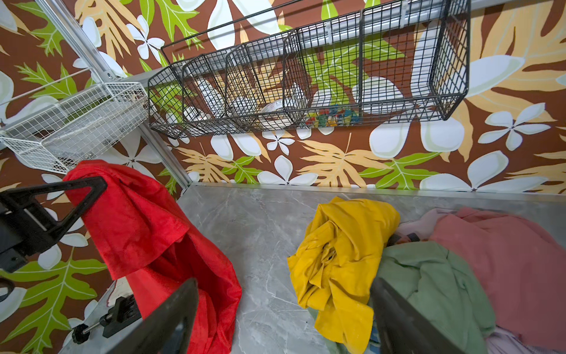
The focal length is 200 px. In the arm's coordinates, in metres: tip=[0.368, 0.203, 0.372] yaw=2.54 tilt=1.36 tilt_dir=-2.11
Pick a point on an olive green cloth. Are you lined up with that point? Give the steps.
Olive green cloth: pixel (427, 273)
Going straight down, the gripper lands: below the image
Gap right in the image ≈ 0.162 m
Gap up in the image ≈ 0.105 m
Image right, in the arm's axes = (cos(yaw), sin(yaw)) = (cos(2.54), sin(2.54)) = (-0.824, 0.566)
Image up, in the arm's axes = (-sin(yaw), cos(yaw)) = (-0.566, -0.824)
Move = gap right * image right + gap up * image up = 0.162 * (-0.824, 0.566) + 0.105 * (-0.566, -0.824) = (-0.193, 0.005) m
Target = tip + move = (0.368, 0.203) + (-0.193, 0.005) = (0.175, 0.208) m
Distance to move = sqrt((-0.193)^2 + 0.005^2) = 0.193 m
Lined up (within 0.02 m)? 0.193 >= 0.02, so no
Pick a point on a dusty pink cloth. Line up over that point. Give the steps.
Dusty pink cloth: pixel (516, 258)
Going straight down, the gripper lands: below the image
Gap right in the image ≈ 0.297 m
Gap up in the image ≈ 0.117 m
Image right, in the arm's axes = (cos(yaw), sin(yaw)) = (cos(2.54), sin(2.54)) = (-0.824, 0.566)
Image up, in the arm's axes = (-sin(yaw), cos(yaw)) = (-0.566, -0.824)
Move = gap right * image right + gap up * image up = 0.297 * (-0.824, 0.566) + 0.117 * (-0.566, -0.824) = (-0.311, 0.072) m
Target = tip + move = (0.368, 0.203) + (-0.311, 0.072) = (0.057, 0.275) m
Distance to move = sqrt((-0.311)^2 + 0.072^2) = 0.319 m
Lined up before the move (within 0.02 m)? 0.319 >= 0.02, so no
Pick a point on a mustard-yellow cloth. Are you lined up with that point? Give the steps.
Mustard-yellow cloth: pixel (335, 261)
Going straight down, the gripper lands: below the image
Gap right in the image ≈ 0.029 m
Gap up in the image ≈ 0.144 m
Image right, in the arm's axes = (cos(yaw), sin(yaw)) = (cos(2.54), sin(2.54)) = (-0.824, 0.566)
Image up, in the arm's axes = (-sin(yaw), cos(yaw)) = (-0.566, -0.824)
Move = gap right * image right + gap up * image up = 0.029 * (-0.824, 0.566) + 0.144 * (-0.566, -0.824) = (-0.105, -0.102) m
Target = tip + move = (0.368, 0.203) + (-0.105, -0.102) = (0.263, 0.101) m
Distance to move = sqrt((-0.105)^2 + (-0.102)^2) = 0.146 m
Lined up (within 0.02 m)? 0.146 >= 0.02, so no
